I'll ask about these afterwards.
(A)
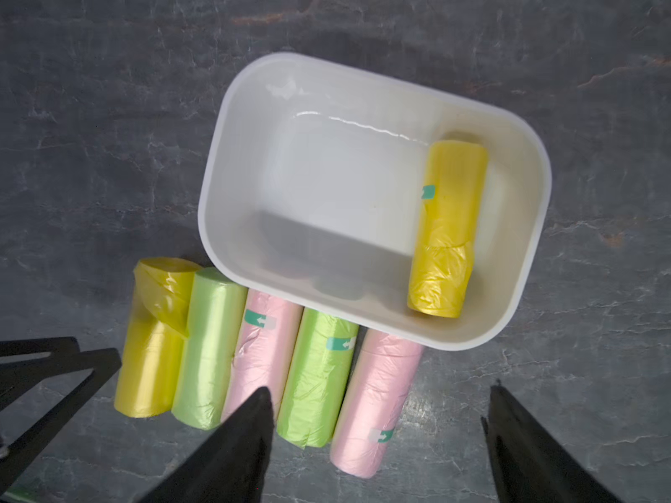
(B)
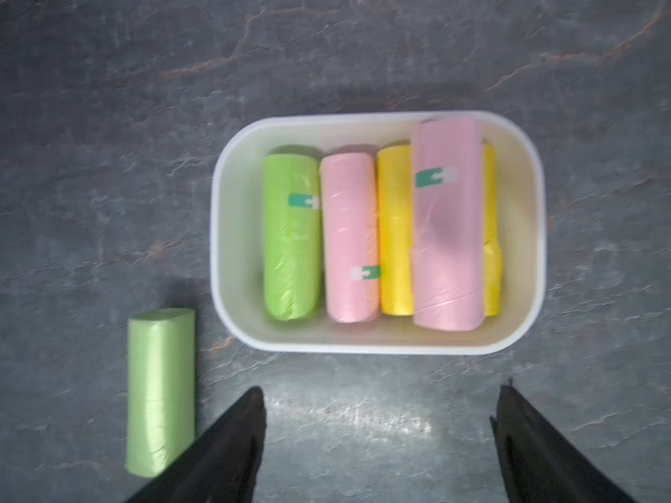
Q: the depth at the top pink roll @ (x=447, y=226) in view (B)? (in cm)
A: Roughly 18.2 centimeters.
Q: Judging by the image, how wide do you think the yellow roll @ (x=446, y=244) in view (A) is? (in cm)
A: Something like 4.5 centimeters.
